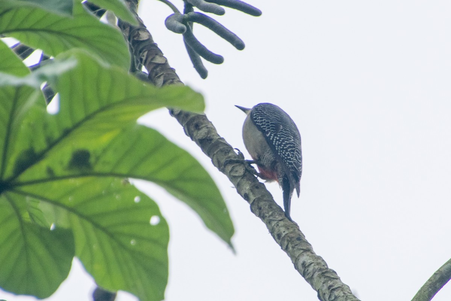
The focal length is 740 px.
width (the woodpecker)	0.068 meters
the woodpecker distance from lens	0.875 meters
